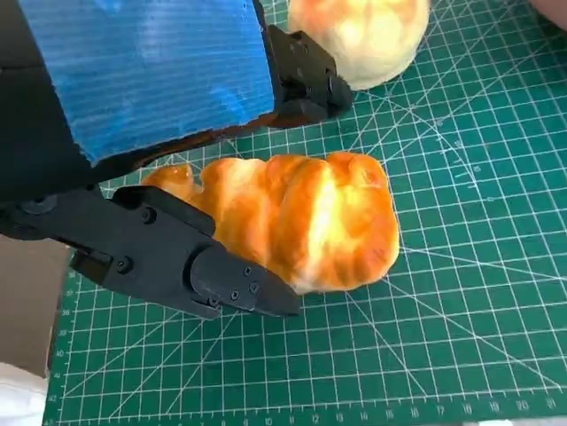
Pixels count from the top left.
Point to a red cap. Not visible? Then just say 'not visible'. not visible
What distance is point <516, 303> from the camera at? 0.143 m
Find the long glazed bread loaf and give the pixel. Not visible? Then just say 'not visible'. <302, 217>
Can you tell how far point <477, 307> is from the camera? 0.145 m
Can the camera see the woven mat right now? no
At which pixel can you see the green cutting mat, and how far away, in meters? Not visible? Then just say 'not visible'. <461, 292>, 0.148 m
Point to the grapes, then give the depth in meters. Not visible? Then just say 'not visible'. not visible
